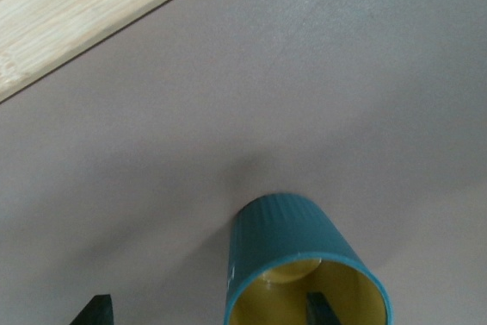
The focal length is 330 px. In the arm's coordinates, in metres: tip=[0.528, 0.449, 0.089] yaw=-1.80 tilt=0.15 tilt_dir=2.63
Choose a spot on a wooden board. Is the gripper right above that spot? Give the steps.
Wooden board: pixel (24, 21)
Where the gripper would land: (220, 229)
Error right in the picture ≈ -0.113 m
Error up in the picture ≈ 0.140 m
Picture right, in the arm's axes = (cos(yaw), sin(yaw)) = (cos(-1.80), sin(-1.80)) = (-0.227, -0.974)
Picture up, in the arm's axes = (-sin(yaw), cos(yaw)) = (0.974, -0.227)
Move = error right × picture right + error up × picture up = -0.113 × (-0.227, -0.974) + 0.140 × (0.974, -0.227) = (0.162, 0.078) m
Target = tip + move = (0.528, 0.449) + (0.162, 0.078) = (0.690, 0.527) m
Length of the move = √(0.162² + 0.078²) = 0.180 m
Lined up (within 0.02 m)? 0.180 ≥ 0.02, so no
